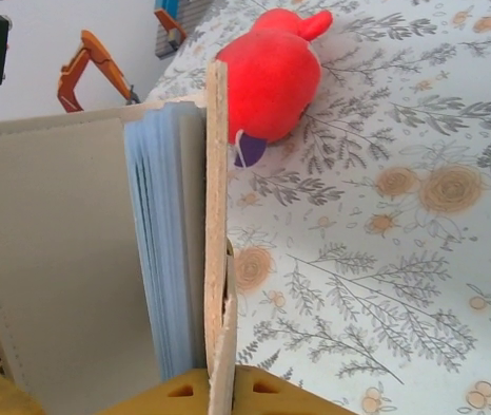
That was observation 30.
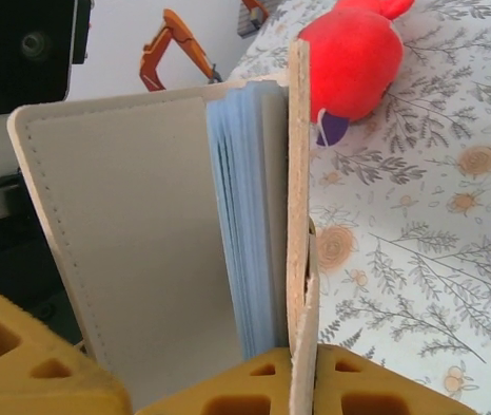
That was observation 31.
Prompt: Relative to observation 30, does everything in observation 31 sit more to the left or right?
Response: Right

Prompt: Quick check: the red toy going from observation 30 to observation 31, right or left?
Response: Right

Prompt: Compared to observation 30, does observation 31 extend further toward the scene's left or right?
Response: Left

